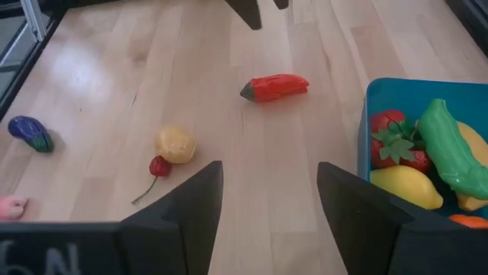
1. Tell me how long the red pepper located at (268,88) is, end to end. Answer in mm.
87 mm
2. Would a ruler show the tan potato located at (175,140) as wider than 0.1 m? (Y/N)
N
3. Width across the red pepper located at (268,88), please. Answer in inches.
1.1 in
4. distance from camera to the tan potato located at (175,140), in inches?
11.1 in
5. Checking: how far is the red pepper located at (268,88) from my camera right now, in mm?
313 mm
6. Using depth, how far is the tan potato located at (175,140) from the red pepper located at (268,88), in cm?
13.2 cm
